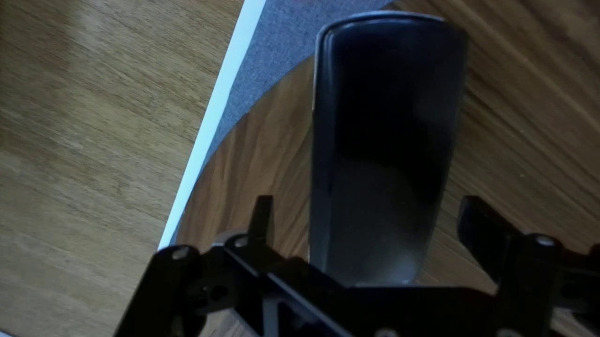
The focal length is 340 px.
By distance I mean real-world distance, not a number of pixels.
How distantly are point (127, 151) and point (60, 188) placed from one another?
37.6cm

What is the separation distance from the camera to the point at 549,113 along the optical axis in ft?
0.53

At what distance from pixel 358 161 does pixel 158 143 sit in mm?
1219

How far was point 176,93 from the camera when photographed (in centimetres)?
114.1

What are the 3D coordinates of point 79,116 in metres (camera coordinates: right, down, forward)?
(-0.788, -0.191, 1.217)

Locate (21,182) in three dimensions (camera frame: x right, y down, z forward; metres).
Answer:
(-1.137, 0.051, 1.393)

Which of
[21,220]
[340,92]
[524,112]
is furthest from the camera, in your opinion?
[21,220]

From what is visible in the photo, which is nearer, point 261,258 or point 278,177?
point 261,258

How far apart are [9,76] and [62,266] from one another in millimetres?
896

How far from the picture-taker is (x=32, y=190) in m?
1.41

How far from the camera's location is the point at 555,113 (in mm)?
160

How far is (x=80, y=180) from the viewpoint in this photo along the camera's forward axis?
1355 millimetres

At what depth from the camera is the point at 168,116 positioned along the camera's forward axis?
1.19 meters

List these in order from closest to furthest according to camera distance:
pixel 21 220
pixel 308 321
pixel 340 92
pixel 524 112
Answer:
pixel 308 321, pixel 340 92, pixel 524 112, pixel 21 220

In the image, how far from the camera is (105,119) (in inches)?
47.74

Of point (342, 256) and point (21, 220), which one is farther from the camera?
point (21, 220)

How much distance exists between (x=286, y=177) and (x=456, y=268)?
0.12 meters

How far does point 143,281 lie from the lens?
0.311 feet

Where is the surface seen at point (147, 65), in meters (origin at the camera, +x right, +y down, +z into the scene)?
(-0.496, -0.337, 1.106)

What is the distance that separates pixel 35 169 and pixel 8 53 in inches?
17.72

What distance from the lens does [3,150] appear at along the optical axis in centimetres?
132.5

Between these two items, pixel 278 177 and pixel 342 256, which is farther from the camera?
pixel 278 177

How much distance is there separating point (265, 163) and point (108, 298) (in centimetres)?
186.2
